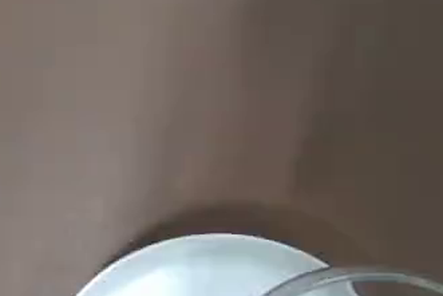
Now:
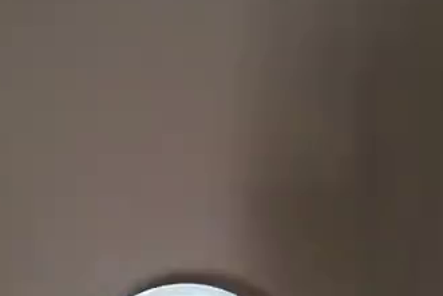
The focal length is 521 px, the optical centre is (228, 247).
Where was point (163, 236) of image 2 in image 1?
[248, 147]
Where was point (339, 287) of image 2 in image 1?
out of view
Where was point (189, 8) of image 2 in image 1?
out of view
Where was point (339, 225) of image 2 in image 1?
out of view
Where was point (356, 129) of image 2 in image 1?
out of view
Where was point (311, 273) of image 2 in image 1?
out of view
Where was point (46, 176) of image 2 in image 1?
out of view
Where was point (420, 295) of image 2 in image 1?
out of view
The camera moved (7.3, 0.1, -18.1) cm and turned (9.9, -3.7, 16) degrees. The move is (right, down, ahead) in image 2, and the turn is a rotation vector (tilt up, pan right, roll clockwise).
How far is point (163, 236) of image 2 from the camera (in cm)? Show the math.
Same point in image 1: (248, 147)
Lens distortion: small
Corrected for the turn = (248, 147) rotated by (-9.9, 3.7, -16) degrees = (265, 231)
Shift in x = 265 - 163 = 102 px
Pixels from centre = 265 - 228 = 37 px
Depth = (focal length * move right - pixels from centre * move ahead) / shift = (521 * 7.3 - 37 * (-18.1)) / 102 = (3803.3 - (-669.7)) / 102 = 4473 / 102 = 43.9 cm
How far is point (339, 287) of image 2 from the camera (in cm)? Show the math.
Same point in image 1: out of view, so can't triangulate
Depth: about 43.1 cm
